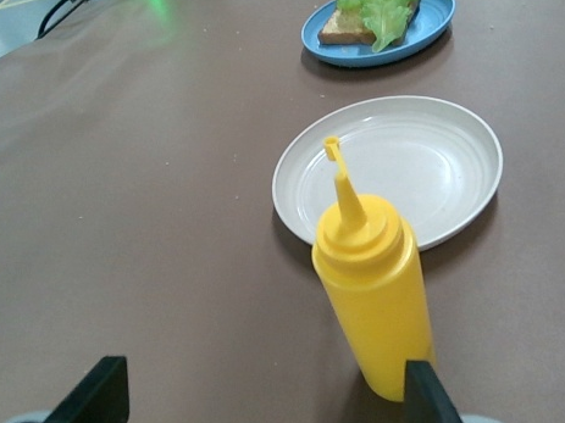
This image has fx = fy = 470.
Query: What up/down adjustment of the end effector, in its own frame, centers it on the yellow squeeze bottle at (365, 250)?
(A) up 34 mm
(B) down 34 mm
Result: A
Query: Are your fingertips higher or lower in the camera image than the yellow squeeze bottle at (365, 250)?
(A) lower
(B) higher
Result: A
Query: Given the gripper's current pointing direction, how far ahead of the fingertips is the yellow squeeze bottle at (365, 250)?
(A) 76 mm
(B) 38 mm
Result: B
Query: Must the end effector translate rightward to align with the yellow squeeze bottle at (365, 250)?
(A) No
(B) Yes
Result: B
